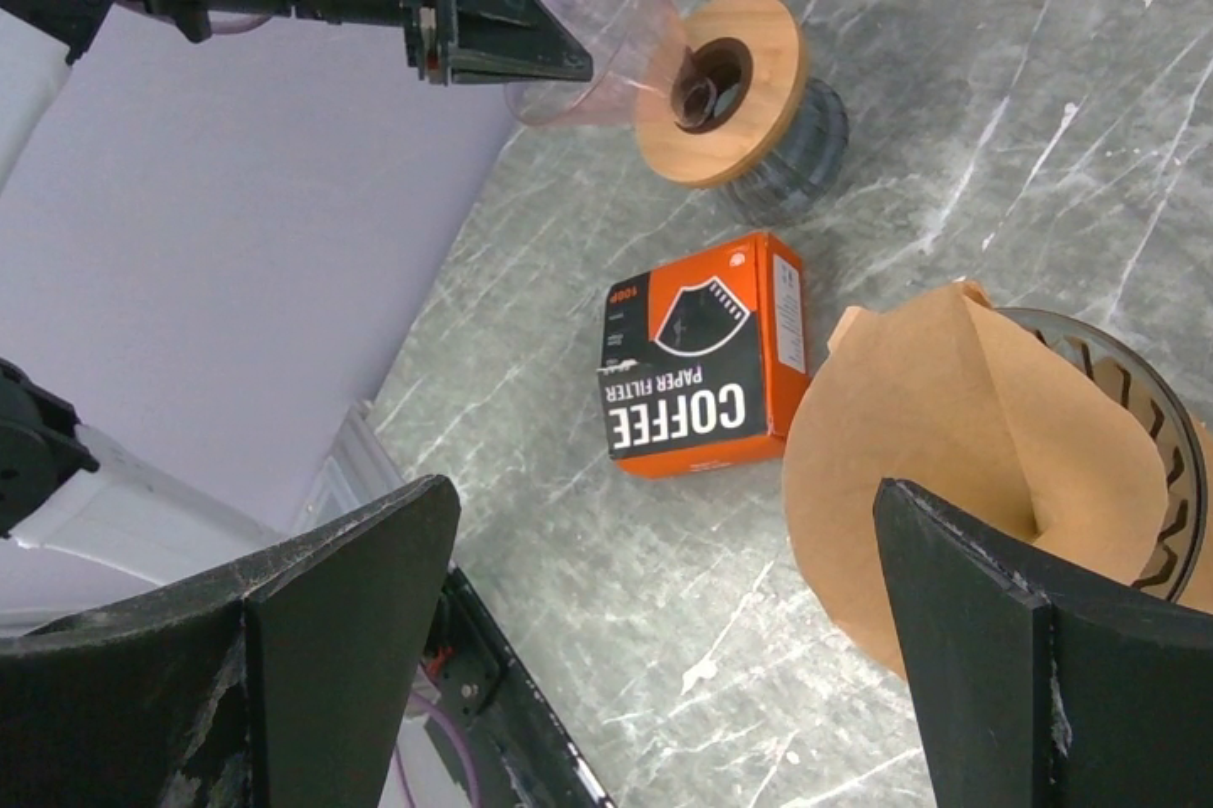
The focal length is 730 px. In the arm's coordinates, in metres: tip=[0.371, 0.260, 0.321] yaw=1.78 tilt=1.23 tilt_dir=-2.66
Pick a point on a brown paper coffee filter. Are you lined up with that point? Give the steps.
Brown paper coffee filter: pixel (945, 404)
Going straight down, the gripper lands at: (1037, 557)
Gap right in the picture: about 0.020 m, ignoring height (the point only appears left of the landing spot because of the viewpoint)
Gap up in the picture: about 0.041 m
Picture right, in the arm's axes = (cos(yaw), sin(yaw)) = (cos(1.78), sin(1.78)) = (-0.208, 0.978)
Picture up, in the arm's axes = (-sin(yaw), cos(yaw)) = (-0.978, -0.208)
Move = gap right * picture right + gap up * picture up = 0.020 * (-0.208, 0.978) + 0.041 * (-0.978, -0.208) = (-0.044, 0.011) m
Goal = tip + move = (0.371, 0.260) + (-0.044, 0.011) = (0.327, 0.271) m
Distance to move = sqrt((-0.044)^2 + 0.011^2) = 0.045 m
Lined up (within 0.02 m)? 0.045 >= 0.02, so no
